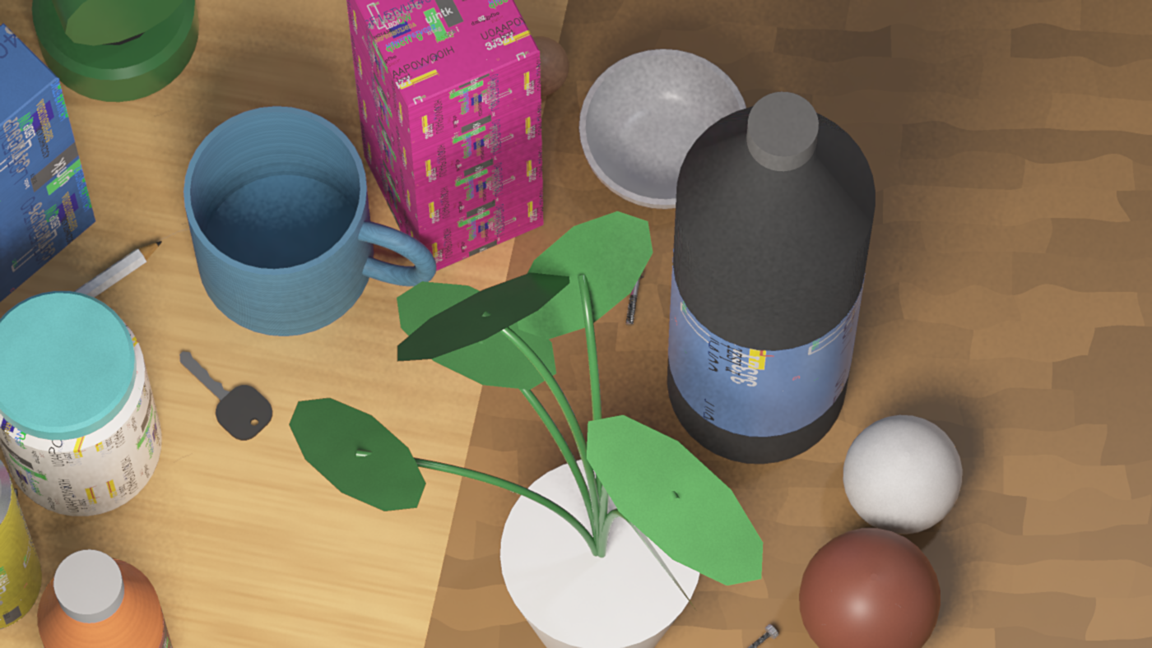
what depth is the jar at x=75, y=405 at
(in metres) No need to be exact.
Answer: 2.1
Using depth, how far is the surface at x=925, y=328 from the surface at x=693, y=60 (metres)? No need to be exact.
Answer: 0.2
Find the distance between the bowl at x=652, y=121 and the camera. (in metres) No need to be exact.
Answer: 2.3
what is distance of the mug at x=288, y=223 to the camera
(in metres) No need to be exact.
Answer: 2.3
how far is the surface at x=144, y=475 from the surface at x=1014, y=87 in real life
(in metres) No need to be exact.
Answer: 0.5
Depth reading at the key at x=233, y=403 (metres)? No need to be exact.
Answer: 2.2
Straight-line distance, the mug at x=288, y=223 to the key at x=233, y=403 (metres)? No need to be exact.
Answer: 0.1
